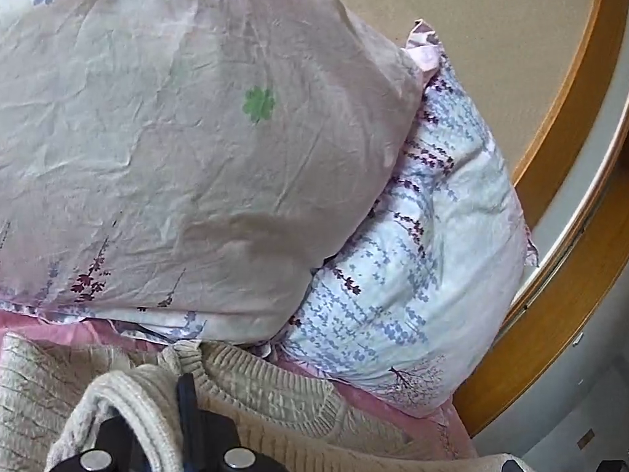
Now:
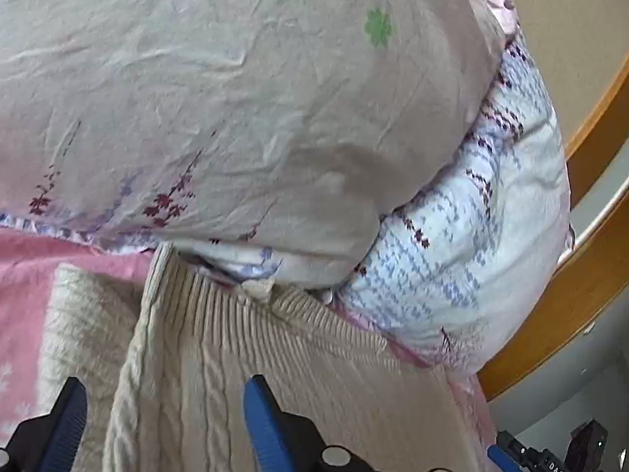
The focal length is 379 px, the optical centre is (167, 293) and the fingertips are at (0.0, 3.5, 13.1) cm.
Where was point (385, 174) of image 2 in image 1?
[295, 233]
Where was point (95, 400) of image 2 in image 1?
[29, 438]
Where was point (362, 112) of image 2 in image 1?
[252, 183]
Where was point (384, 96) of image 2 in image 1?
[275, 165]
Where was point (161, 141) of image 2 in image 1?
[73, 233]
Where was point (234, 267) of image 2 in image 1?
[163, 330]
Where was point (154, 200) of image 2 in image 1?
[78, 280]
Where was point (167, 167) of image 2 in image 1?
[82, 252]
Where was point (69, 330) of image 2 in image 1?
[11, 384]
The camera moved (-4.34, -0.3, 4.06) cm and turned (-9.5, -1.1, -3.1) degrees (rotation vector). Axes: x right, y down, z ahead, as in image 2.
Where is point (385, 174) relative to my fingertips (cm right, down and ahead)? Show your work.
Same point in image 1: (295, 233)
Lens distortion: too large to triangulate
Depth ≈ 21.4 cm
Right of the camera ≈ 14.6 cm
Down from the camera ≈ -8.0 cm
From the fingertips = (right, down, depth) - fingertips = (14.6, -8.0, 21.4) - (0.0, 3.5, 13.1) = (14.6, -11.5, 8.3) cm
Would the fingertips close on that exact spot? no
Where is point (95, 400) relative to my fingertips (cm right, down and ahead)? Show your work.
Same point in image 1: (29, 438)
Lens distortion: too large to triangulate
Depth ≈ 15.7 cm
Right of the camera ≈ -3.1 cm
Down from the camera ≈ 4.6 cm
From the fingertips = (right, down, depth) - fingertips = (-3.1, 4.6, 15.7) - (0.0, 3.5, 13.1) = (-3.1, 1.1, 2.6) cm
Would the fingertips close on that exact spot? no
